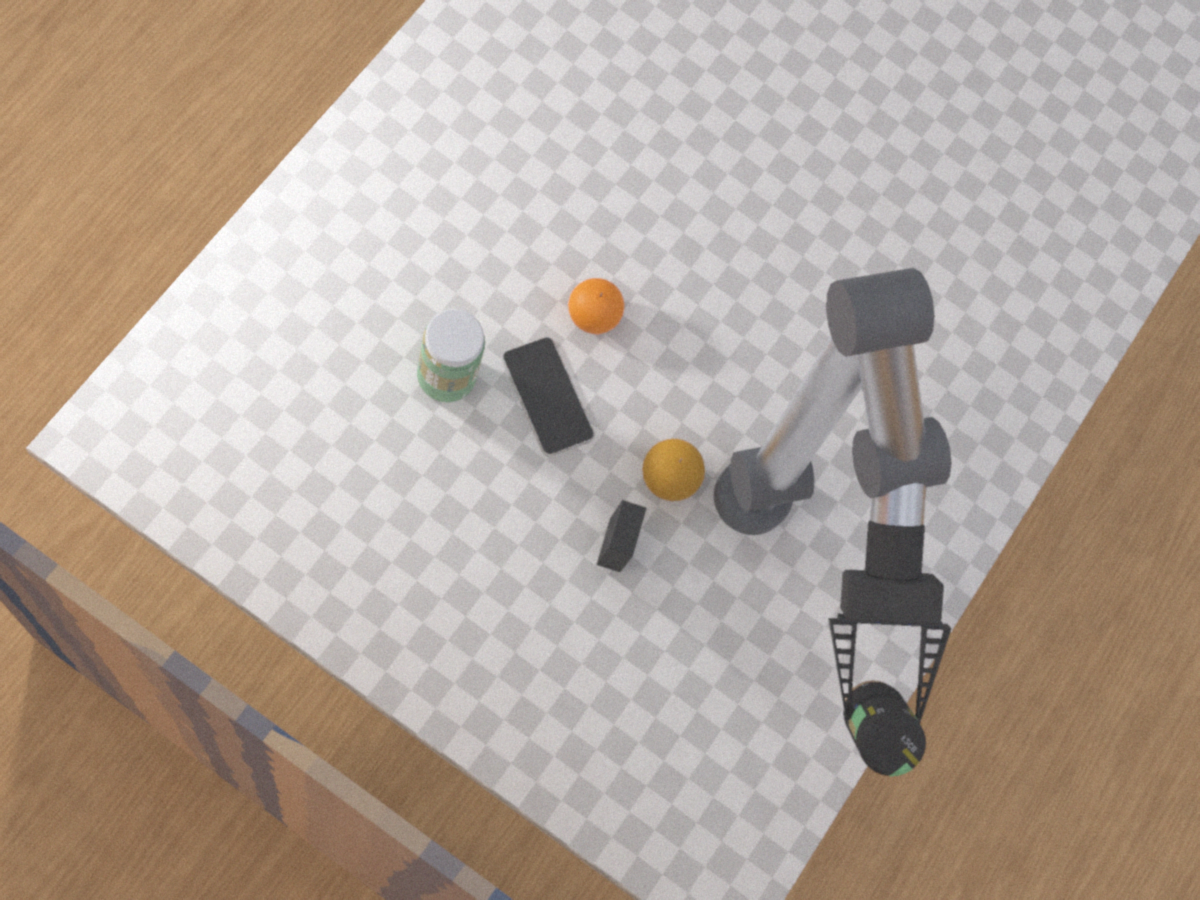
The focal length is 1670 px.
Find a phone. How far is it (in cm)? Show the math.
Location: (547, 396)
Edge pixels: (524, 344), (571, 448)
Apparent span = √((571 − 524)² + (448 − 344)²) = 114 px
Actual span ≈ 15.0 cm
Distance = focal length × actual span / apparent span = 1670 × 15.0 / 114 = 219.7 cm
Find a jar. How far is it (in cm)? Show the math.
Location: (885, 729)
Edge pixels: (854, 742), (912, 713)
Apparent span = √((912 − 854)² + (742 − 713)²) = 65 px
Actual span ≈ 6.9 cm
Distance = focal length × actual span / apparent span = 1670 × 6.9 / 65 = 177.3 cm
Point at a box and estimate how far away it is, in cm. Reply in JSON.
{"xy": [621, 536], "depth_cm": 202.3}
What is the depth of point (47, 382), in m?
2.771
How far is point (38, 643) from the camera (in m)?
2.647
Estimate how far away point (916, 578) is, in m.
1.799
